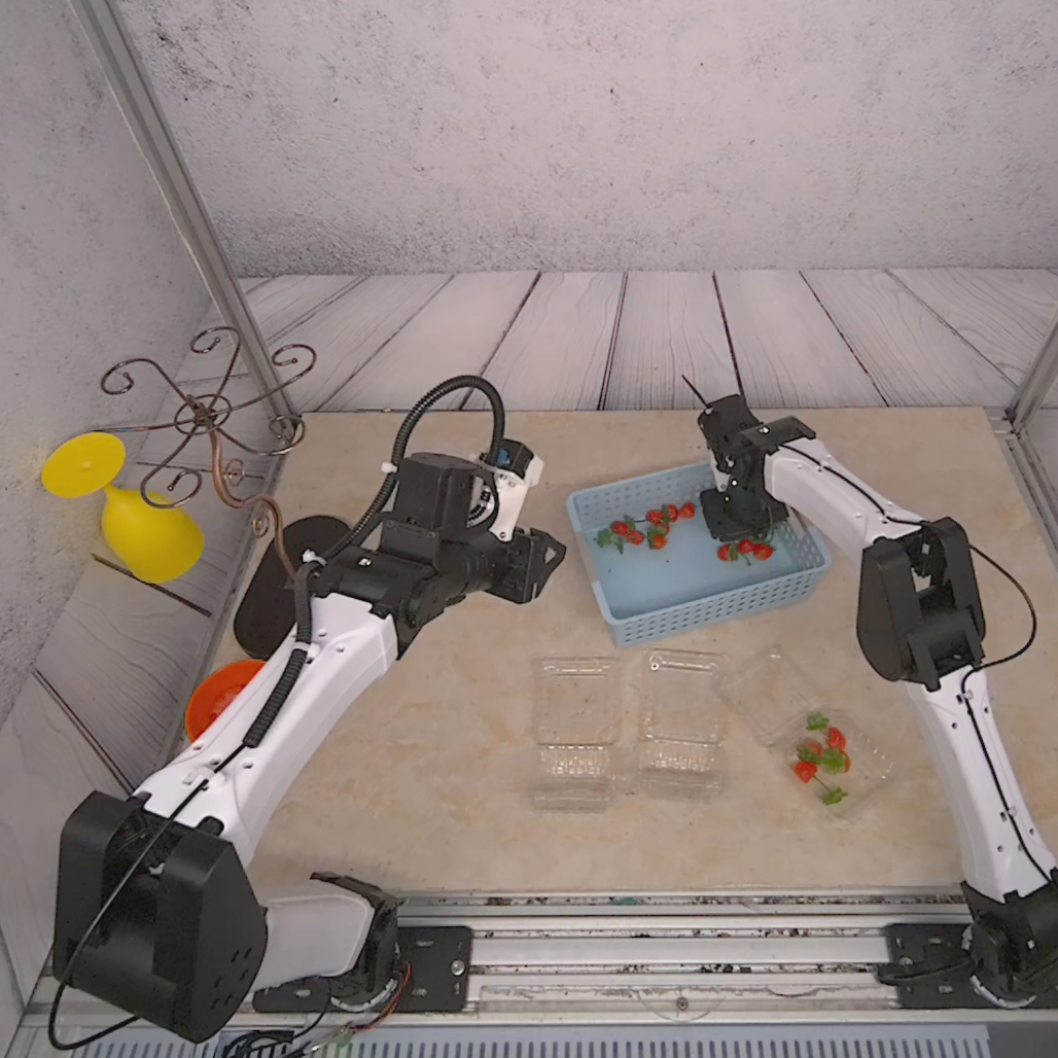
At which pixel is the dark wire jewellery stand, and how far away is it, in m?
(209, 409), 0.802 m
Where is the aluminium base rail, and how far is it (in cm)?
(533, 950), 76.4 cm
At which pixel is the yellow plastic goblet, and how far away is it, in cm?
(151, 533), 79.3 cm
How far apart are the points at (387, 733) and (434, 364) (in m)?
0.553
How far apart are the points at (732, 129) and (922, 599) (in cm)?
59.6
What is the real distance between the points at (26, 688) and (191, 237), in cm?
56.9
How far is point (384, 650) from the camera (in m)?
0.552
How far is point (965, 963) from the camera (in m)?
0.741
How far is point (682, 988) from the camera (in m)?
0.737
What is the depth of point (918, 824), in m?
0.836
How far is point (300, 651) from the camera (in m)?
0.513
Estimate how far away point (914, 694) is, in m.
0.667
